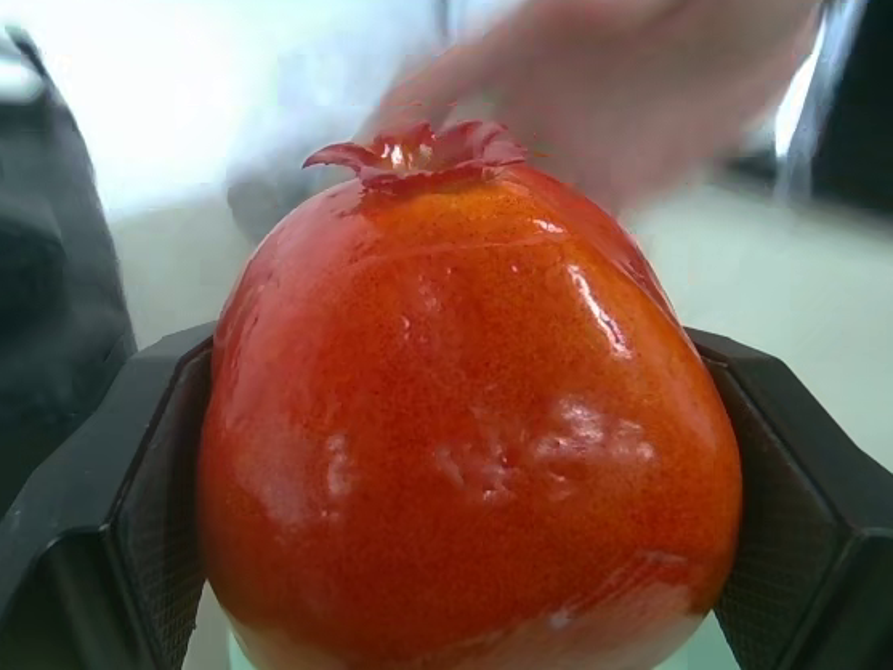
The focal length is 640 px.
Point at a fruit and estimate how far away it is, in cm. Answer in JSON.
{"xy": [470, 465], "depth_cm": 6.1}
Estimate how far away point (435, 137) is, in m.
0.090
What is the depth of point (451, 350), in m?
0.065
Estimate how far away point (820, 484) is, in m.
0.060
